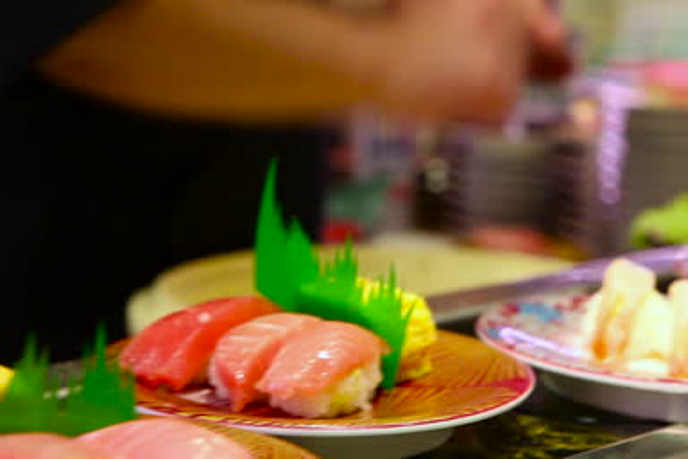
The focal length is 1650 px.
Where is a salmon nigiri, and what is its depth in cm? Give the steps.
Pixel: (189, 339)
Edges: (133, 372), (262, 298)
Size in pixels = sqrt((262 - 133)^2 + (372 - 298)^2) = 149 px
Physical size: about 5.5 cm
Distance from the camera = focal length * physical size / size in pixels = 1650 * 5.5 / 149 = 60.9 cm
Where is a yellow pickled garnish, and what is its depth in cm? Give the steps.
Pixel: (414, 334)
Edges: (405, 291), (421, 375)
Size in pixels = sqrt((421 - 405)^2 + (375 - 291)^2) = 86 px
Physical size: about 3.3 cm
Distance from the camera = focal length * physical size / size in pixels = 1650 * 3.3 / 86 = 63.3 cm
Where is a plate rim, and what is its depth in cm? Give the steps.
Pixel: (377, 427)
Edges: (140, 413), (534, 388)
Size in pixels = sqrt((534 - 140)^2 + (413 - 388)^2) = 395 px
Physical size: about 13.3 cm
Distance from the camera = focal length * physical size / size in pixels = 1650 * 13.3 / 395 = 55.6 cm
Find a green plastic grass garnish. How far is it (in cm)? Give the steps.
Pixel: (326, 282)
Edges: (258, 226), (404, 345)
Size in pixels = sqrt((404 - 258)^2 + (345 - 226)^2) = 188 px
Physical size: about 7.2 cm
Distance from the camera = focal length * physical size / size in pixels = 1650 * 7.2 / 188 = 63.2 cm
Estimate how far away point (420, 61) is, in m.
0.84
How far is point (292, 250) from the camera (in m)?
0.64
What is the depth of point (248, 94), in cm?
86.5
